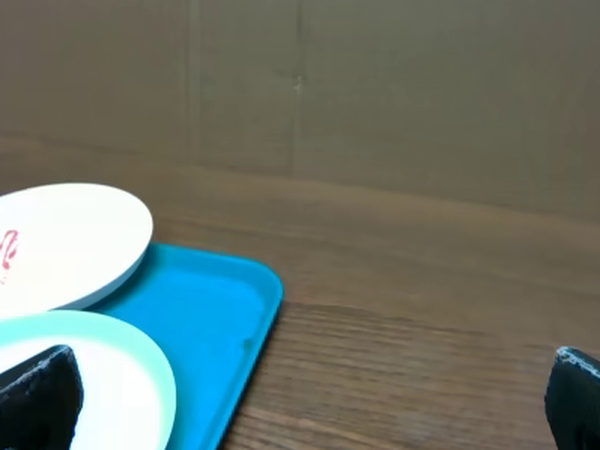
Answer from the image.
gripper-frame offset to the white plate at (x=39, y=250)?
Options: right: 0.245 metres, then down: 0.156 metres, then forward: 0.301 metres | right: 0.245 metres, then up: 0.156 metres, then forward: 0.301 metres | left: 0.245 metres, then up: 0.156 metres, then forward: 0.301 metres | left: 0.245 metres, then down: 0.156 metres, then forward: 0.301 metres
left: 0.245 metres, then down: 0.156 metres, then forward: 0.301 metres
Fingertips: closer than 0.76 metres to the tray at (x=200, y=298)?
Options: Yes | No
Yes
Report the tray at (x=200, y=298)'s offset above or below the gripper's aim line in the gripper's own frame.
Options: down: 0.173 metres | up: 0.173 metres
down: 0.173 metres
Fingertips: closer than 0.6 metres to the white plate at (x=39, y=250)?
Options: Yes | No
Yes
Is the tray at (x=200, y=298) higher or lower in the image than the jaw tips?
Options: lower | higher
higher
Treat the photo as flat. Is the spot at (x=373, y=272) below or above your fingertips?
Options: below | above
above
